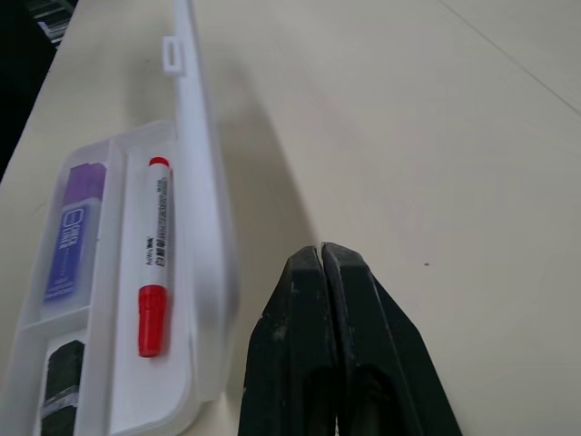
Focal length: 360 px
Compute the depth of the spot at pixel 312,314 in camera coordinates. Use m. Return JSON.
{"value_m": 0.066}
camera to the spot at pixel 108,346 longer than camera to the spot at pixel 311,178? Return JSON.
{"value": false}
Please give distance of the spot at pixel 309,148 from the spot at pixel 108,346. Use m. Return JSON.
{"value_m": 0.159}
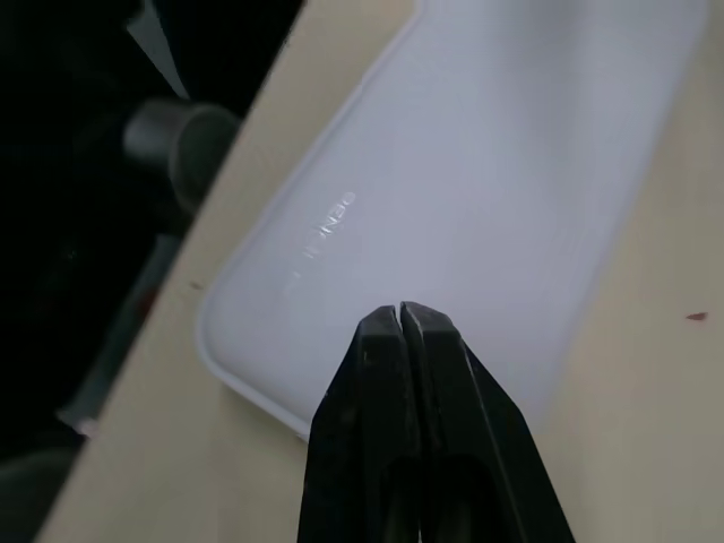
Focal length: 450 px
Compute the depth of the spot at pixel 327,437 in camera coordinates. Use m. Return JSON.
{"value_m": 0.063}
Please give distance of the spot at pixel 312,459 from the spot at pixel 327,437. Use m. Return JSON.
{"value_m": 0.004}
